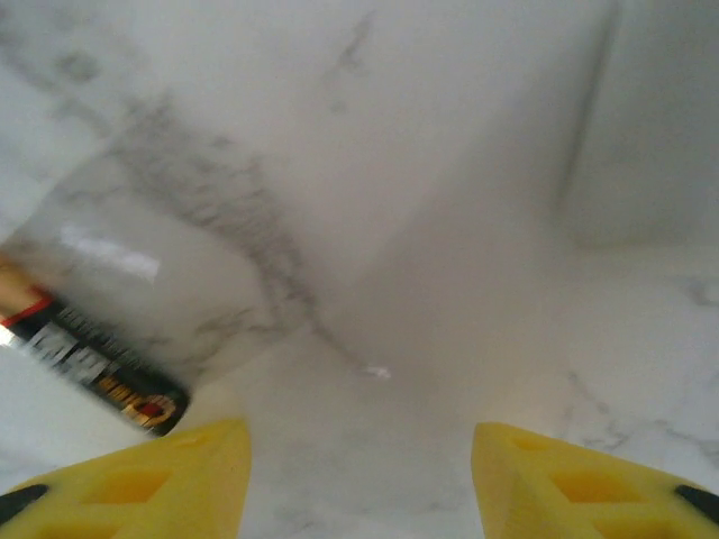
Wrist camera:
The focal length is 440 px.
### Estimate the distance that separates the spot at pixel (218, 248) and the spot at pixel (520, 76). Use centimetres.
about 5.8 centimetres

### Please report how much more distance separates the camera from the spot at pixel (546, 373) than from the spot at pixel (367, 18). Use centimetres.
about 2.7 centimetres

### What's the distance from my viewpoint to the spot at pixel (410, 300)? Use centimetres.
about 8.4 centimetres

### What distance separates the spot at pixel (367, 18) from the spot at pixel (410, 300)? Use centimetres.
about 4.8 centimetres

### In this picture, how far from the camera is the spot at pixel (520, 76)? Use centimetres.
about 7.0 centimetres

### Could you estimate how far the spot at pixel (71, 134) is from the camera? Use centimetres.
about 6.9 centimetres

